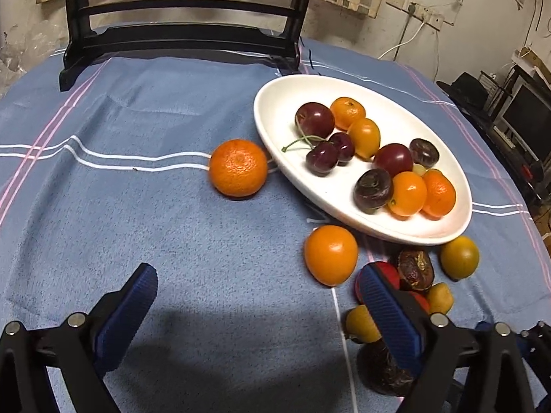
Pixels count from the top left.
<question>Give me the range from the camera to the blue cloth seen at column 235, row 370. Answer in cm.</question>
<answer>11.8 centimeters.</answer>
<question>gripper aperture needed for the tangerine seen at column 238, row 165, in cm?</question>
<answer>Somewhere near 4.2 centimeters.</answer>
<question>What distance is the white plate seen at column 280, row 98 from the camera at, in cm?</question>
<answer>27.2 centimeters.</answer>
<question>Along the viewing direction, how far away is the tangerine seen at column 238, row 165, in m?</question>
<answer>That's 0.182 meters.</answer>
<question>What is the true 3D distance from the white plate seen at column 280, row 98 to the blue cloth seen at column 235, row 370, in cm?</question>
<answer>25.8 centimeters or so.</answer>
